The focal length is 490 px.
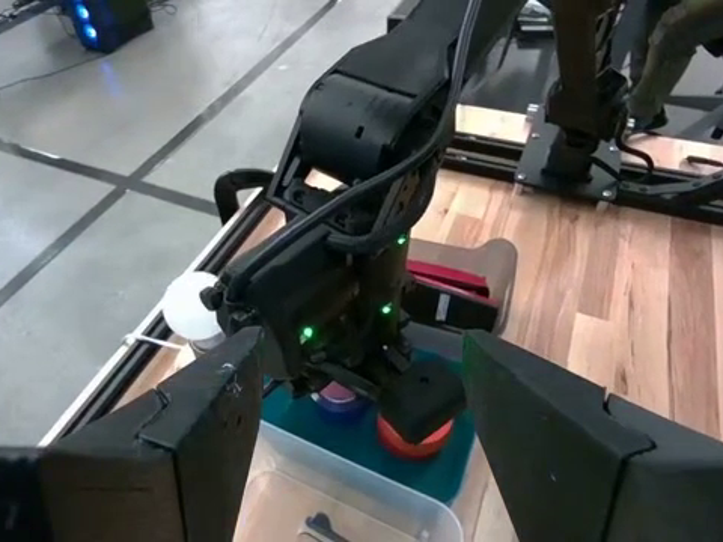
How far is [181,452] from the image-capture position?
0.059m

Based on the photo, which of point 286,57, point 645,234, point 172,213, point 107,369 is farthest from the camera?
point 286,57

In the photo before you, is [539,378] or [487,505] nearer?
[539,378]

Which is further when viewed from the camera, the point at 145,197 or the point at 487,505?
the point at 145,197

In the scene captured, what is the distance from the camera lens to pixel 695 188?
642 millimetres

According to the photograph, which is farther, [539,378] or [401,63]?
[401,63]

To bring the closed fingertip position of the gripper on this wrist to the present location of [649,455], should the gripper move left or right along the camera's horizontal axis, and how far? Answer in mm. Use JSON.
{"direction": "right", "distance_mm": 33}

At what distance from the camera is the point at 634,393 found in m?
0.492

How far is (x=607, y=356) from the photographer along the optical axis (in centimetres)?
52.2

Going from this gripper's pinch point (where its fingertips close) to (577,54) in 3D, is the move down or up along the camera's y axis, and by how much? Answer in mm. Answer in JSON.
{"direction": "up", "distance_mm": 232}

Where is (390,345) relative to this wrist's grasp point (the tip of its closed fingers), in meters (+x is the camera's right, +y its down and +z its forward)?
(0.020, 0.034, 0.247)

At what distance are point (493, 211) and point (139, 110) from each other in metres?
2.586

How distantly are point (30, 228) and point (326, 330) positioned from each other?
2.273 meters

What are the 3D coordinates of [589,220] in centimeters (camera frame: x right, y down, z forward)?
(29.7, -6.6, 66.3)

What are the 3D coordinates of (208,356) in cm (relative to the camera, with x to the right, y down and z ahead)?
(-2.8, 1.6, 8.8)

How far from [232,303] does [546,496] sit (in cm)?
19.0

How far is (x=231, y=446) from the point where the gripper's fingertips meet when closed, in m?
0.039

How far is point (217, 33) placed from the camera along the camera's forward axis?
333.8 cm

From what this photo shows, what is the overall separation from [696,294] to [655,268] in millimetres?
49

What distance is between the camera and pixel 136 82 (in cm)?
290.7

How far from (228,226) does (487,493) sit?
45.0cm

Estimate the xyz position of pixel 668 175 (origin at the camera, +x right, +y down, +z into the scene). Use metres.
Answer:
(0.419, -0.131, 0.703)

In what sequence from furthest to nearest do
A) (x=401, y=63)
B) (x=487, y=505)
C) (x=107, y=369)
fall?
(x=107, y=369) > (x=487, y=505) > (x=401, y=63)

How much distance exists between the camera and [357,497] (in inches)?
16.74

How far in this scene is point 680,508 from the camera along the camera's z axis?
0.052 m

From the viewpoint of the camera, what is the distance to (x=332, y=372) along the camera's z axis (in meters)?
0.319

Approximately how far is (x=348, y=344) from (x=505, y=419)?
0.754 feet
